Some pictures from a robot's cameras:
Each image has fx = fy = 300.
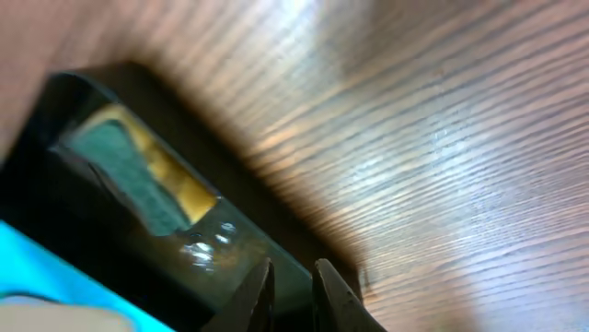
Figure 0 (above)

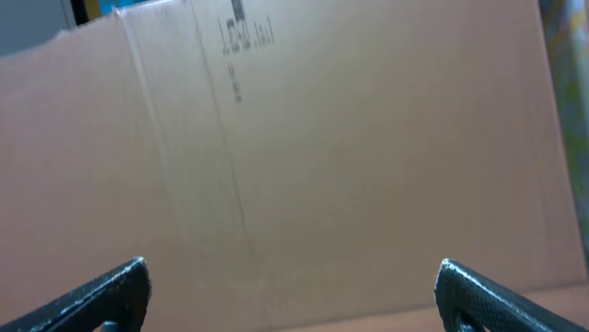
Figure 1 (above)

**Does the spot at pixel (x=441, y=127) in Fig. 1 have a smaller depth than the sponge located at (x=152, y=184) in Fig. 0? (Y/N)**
N.

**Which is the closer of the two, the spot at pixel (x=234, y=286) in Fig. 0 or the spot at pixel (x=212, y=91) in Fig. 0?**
spot at pixel (x=212, y=91) in Fig. 0

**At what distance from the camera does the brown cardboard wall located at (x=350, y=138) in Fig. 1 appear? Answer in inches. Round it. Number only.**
24

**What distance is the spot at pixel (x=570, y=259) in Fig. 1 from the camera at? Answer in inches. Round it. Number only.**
23

